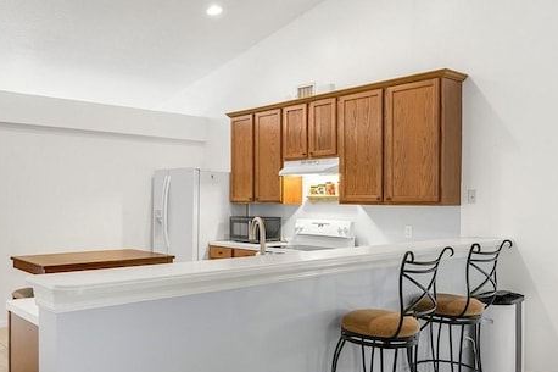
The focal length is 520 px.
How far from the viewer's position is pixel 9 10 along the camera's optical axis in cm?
460

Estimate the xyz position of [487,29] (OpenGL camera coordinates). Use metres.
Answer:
(1.67, 1.25, -4.33)

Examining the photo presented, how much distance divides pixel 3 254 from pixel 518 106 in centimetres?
508

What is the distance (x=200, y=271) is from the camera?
2147mm

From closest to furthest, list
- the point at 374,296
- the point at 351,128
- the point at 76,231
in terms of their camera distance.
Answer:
1. the point at 374,296
2. the point at 351,128
3. the point at 76,231

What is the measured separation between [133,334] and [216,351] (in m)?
0.44

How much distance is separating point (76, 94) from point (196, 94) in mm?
1606

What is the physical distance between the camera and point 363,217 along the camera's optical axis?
5232 mm

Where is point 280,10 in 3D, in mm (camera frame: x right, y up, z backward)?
(13, 1897, -5670)

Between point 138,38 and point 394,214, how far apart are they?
3303mm

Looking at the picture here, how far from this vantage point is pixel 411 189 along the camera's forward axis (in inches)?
175

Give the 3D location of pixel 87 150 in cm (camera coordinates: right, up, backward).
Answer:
(-227, 42, -599)

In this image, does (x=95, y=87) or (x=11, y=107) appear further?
(x=95, y=87)

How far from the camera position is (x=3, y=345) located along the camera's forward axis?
183 inches

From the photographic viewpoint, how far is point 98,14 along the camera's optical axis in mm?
4975

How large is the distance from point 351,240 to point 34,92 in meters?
4.21

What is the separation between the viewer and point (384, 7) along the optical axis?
5073 millimetres

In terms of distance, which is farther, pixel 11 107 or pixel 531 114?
pixel 11 107

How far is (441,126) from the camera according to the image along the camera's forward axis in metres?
4.27

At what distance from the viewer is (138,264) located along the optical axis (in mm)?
3954

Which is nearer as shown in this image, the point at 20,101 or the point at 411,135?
the point at 411,135

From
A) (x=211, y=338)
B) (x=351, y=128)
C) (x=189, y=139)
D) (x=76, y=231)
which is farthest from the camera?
(x=189, y=139)

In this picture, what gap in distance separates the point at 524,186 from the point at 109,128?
4.43 m
